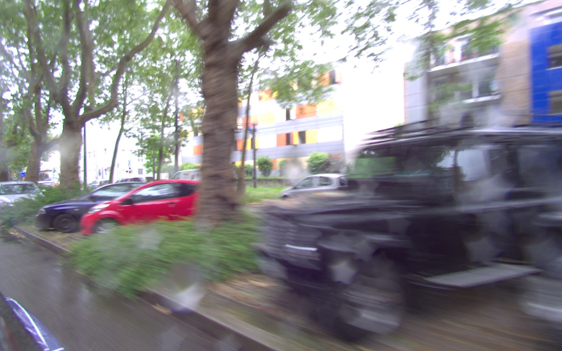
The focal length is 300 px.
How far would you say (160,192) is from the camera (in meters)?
7.69

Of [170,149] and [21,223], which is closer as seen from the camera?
[21,223]

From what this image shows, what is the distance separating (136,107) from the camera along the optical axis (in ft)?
101

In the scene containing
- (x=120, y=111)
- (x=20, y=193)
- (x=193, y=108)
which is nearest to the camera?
(x=20, y=193)

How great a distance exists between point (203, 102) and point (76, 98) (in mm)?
8856

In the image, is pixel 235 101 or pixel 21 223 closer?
pixel 235 101

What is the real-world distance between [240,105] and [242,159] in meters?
33.6

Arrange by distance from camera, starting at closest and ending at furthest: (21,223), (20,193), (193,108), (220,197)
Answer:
(220,197) → (21,223) → (20,193) → (193,108)

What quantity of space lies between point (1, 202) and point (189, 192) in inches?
296

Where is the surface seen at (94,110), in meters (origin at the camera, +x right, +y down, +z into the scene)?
(-7.77, -2.64, 12.34)

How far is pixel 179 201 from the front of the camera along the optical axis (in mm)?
7740

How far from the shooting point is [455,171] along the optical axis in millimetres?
2750

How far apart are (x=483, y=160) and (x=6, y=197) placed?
16.3 meters

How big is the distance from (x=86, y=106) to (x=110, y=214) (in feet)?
26.9

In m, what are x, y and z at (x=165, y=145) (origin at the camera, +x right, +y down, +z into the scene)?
(-9.38, -2.35, 24.10)

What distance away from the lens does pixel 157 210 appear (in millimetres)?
7499

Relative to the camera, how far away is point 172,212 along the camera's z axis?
764cm

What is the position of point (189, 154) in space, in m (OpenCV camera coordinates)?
(-14.50, -3.23, 47.08)

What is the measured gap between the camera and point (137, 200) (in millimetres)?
7372

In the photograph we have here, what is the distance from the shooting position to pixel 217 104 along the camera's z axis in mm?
5408

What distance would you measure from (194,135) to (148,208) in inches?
1594

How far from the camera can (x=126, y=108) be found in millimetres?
33129

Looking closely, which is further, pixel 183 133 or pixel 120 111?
pixel 120 111
